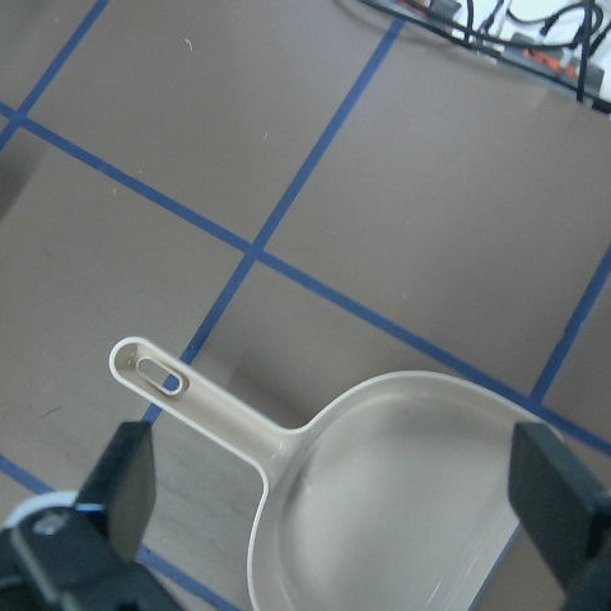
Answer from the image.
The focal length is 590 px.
What is the longest measurement of the dustpan handle at pixel 141,365 in centimeters? Return JSON.
Answer: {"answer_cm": 14.9}
For my lab report, what is the width of the dustpan handle at pixel 141,365 in centimeters? Return JSON.
Answer: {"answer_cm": 3.4}
What's the distance from my viewpoint to the dustpan handle at pixel 141,365 in centimeters? Return JSON.
Answer: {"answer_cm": 45.0}
